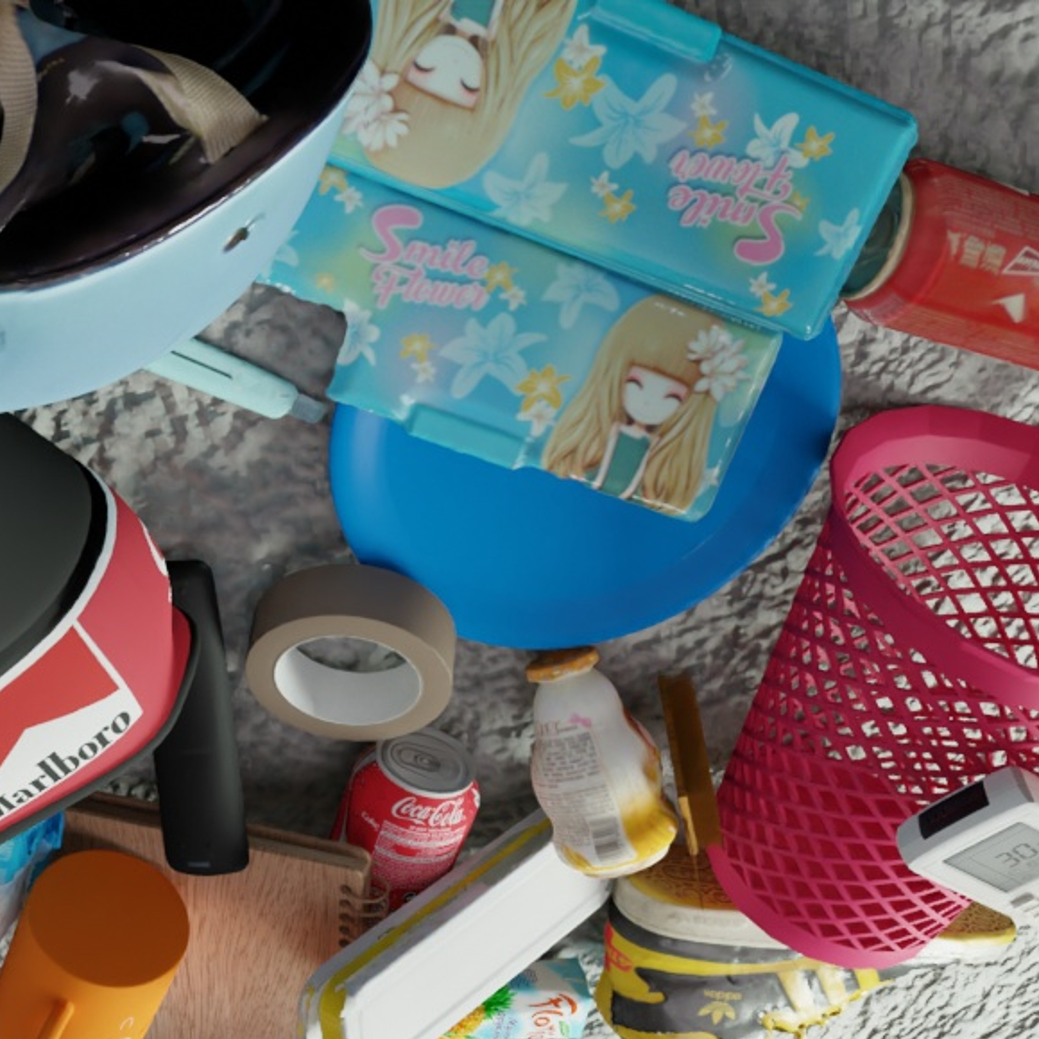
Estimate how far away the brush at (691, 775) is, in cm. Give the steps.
Opposite edges: (674, 673), (714, 903)
Actual size across the view ≈ 11.2 cm
Size in the image = √((714 − 674)² + (903 − 673)²) = 233 px
Focal length ≈ 1640 px
Distance = focal length × actual size ÷ size in the image = 1640 × 11.2 ÷ 233 = 78.8 cm
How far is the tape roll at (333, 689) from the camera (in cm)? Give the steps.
Opposite edges: (245, 655), (454, 654)
Actual size across the view ≈ 9.5 cm
Size in the image = √((454 − 245)² + (655 − 654)²) = 209 px
Distance = focal length × actual size ÷ size in the image = 1640 × 9.5 ÷ 209 = 74.5 cm
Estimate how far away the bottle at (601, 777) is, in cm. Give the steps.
Opposite edges: (564, 650), (623, 875)
Actual size across the view ≈ 11.3 cm
Size in the image = √((623 − 564)² + (875 − 650)²) = 233 px
Distance = focal length × actual size ÷ size in the image = 1640 × 11.3 ÷ 233 = 79.5 cm
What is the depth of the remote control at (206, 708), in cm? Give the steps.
Opposite edges: (174, 560), (208, 875)
Actual size across the view ≈ 14.4 cm
Size in the image = √((208 − 174)² + (875 − 560)²) = 317 px
Distance = focal length × actual size ÷ size in the image = 1640 × 14.4 ÷ 317 = 74.5 cm
